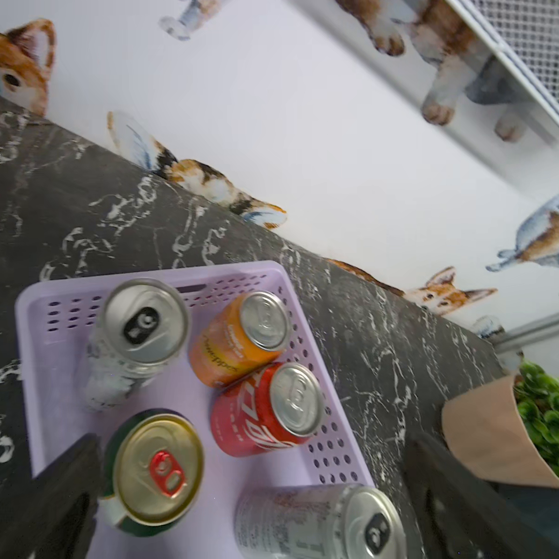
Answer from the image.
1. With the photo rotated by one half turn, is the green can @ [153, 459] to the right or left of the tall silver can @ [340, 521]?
right
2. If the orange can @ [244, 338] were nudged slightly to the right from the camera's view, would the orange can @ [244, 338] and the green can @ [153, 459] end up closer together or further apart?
further apart
